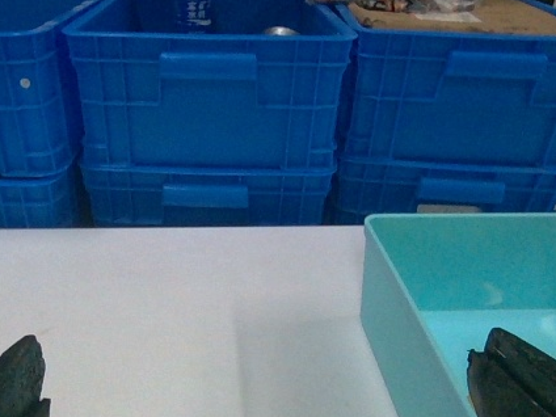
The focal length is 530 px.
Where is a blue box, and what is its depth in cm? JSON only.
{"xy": [236, 97], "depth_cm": 58.3}
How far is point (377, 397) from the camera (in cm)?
39.8
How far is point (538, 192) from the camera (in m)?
0.662
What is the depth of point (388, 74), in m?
0.607
